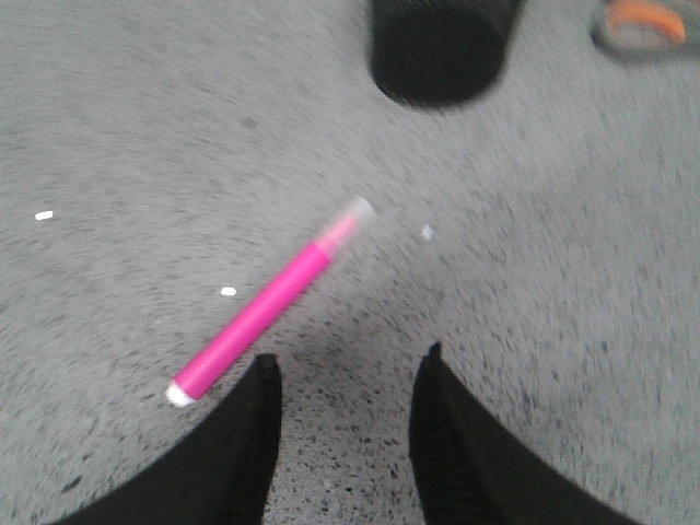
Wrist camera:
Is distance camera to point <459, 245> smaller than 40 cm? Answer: yep
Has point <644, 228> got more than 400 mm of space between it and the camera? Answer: nope
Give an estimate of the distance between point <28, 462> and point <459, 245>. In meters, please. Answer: 0.231 m
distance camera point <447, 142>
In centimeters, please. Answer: 29.9 cm
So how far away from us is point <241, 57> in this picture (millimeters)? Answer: 335 mm
